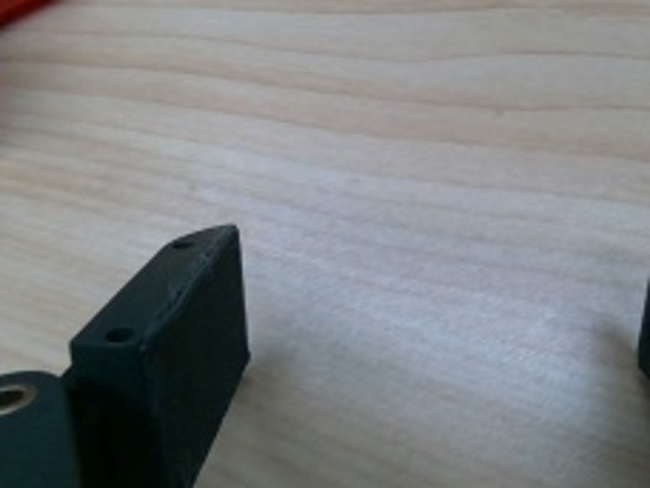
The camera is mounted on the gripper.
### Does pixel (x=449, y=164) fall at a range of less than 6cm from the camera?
no

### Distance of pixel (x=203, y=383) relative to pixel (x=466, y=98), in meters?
0.087m

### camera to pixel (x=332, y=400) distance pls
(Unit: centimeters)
10.4cm

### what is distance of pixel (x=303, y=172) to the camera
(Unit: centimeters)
12.9cm

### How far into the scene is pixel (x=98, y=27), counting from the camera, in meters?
0.159m

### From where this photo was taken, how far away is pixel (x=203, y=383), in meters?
0.078m

